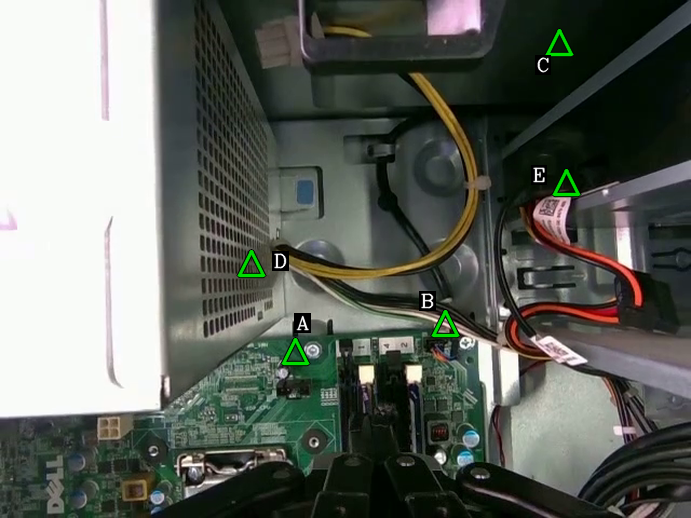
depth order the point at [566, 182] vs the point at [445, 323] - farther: the point at [445, 323]
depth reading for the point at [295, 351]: 20 centimetres
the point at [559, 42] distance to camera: 14 centimetres
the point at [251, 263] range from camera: 13 centimetres
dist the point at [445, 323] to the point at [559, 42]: 12 centimetres
